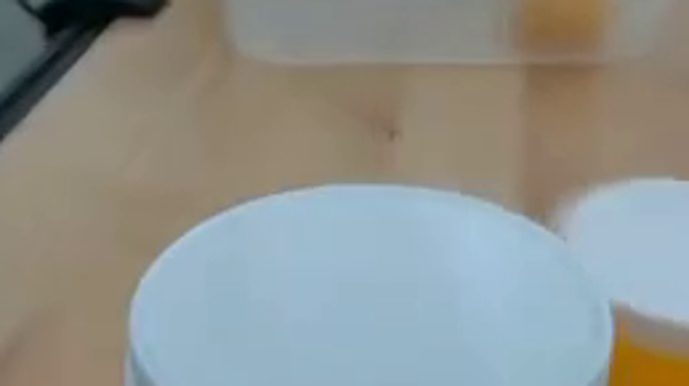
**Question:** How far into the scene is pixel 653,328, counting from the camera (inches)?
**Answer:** Approx. 5.8 inches.

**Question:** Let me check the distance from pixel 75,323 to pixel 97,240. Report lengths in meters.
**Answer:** Approx. 0.040 meters.

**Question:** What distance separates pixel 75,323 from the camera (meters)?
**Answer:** Approx. 0.242 meters.

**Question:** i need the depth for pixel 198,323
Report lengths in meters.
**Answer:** Approx. 0.080 meters.

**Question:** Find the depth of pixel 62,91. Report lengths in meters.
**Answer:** Approx. 0.364 meters.

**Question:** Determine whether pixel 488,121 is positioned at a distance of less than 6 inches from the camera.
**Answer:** No.

